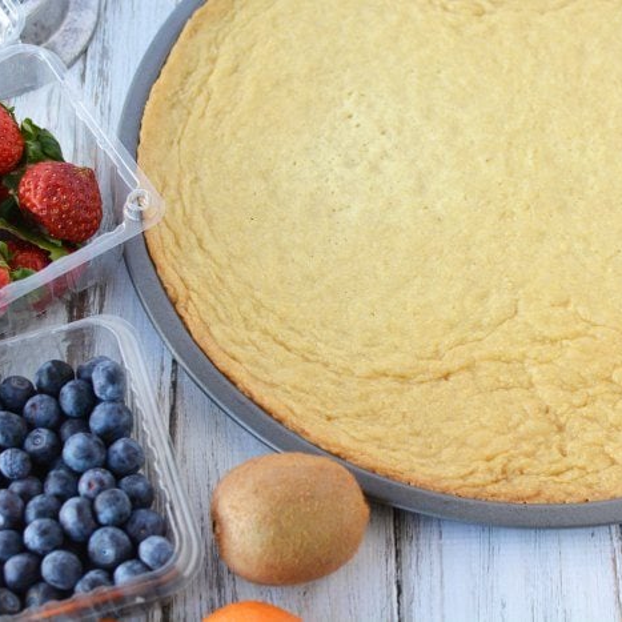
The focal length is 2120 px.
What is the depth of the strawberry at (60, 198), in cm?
93.0
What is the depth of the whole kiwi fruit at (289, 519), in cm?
86.4
